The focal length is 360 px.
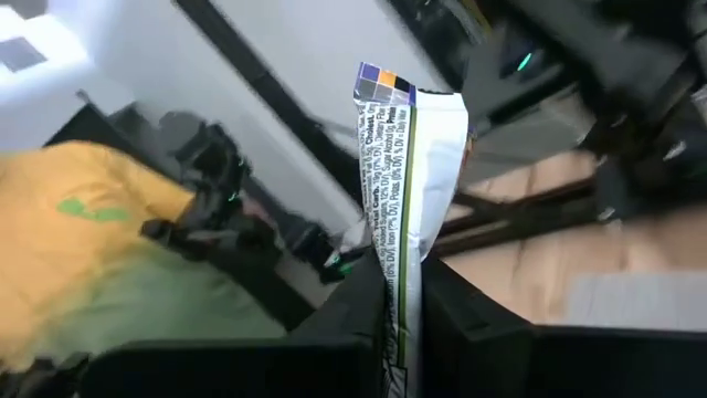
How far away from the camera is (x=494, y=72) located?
0.914m

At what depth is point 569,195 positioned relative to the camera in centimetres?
48.4

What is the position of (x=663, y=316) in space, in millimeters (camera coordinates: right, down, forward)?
(272, 104, 317)

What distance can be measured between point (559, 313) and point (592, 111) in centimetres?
21.9

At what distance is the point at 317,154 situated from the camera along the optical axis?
1.813 ft

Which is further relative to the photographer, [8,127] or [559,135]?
[8,127]

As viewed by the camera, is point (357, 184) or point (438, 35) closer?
point (357, 184)

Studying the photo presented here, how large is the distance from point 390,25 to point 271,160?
1.624 metres

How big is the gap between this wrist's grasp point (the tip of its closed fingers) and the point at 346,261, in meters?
0.692

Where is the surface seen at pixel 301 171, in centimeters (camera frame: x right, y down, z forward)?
(-53.1, -25.6, 329.6)

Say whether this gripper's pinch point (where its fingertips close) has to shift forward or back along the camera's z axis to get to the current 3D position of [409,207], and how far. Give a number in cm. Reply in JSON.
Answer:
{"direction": "back", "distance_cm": 2.2}

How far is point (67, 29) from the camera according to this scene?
3.174 m

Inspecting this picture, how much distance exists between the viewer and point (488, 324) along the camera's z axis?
6.1cm

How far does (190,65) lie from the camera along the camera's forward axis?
298.2 centimetres

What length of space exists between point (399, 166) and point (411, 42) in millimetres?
3518

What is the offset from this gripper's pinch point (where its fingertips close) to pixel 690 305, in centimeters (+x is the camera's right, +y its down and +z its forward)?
(27.8, 7.4, 20.0)

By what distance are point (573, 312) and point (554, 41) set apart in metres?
0.283

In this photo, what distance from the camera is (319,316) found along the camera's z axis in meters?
0.065

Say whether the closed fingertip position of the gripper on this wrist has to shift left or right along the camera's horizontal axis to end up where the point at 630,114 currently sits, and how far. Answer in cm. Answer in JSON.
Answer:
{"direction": "right", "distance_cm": 25.6}

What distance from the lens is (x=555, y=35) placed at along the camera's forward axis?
0.364 m

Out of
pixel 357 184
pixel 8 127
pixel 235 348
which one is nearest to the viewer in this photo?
pixel 235 348

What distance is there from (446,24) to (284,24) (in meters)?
1.443

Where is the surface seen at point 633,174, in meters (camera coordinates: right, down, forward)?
(0.306, -0.029, 0.396)

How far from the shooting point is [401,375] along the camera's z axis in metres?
0.083

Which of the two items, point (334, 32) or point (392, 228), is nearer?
point (392, 228)

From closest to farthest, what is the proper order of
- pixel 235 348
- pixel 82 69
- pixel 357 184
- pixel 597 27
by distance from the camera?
pixel 235 348
pixel 597 27
pixel 357 184
pixel 82 69

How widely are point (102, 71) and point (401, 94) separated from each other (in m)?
4.199
